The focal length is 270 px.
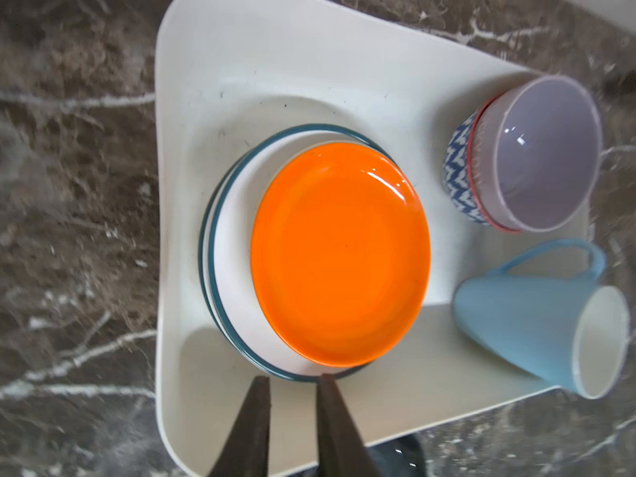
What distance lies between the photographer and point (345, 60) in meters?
0.201

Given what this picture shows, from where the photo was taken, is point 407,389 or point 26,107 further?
point 407,389

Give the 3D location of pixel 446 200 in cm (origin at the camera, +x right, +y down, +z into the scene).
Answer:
(13.6, -3.8, 30.3)

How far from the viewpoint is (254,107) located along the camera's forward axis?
0.697 feet

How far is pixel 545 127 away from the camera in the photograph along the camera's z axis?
0.859 feet

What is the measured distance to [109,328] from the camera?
174 mm

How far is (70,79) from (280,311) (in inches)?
7.89

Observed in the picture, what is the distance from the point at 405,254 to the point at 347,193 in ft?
0.235

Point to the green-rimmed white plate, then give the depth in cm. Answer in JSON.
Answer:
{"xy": [232, 247], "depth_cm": 17.8}

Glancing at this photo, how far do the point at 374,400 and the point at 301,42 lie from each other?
0.252 metres

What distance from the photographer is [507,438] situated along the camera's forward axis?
1.186ft

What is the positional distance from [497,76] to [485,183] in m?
0.082

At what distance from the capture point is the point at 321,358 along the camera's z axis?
0.615 ft

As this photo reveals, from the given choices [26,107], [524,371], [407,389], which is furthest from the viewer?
[524,371]

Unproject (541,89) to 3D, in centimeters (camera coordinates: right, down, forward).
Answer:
(17.8, -11.2, 23.4)

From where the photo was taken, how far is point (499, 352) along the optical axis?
0.877 feet

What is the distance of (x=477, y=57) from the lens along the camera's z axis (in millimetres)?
210

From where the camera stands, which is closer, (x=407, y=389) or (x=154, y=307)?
(x=154, y=307)
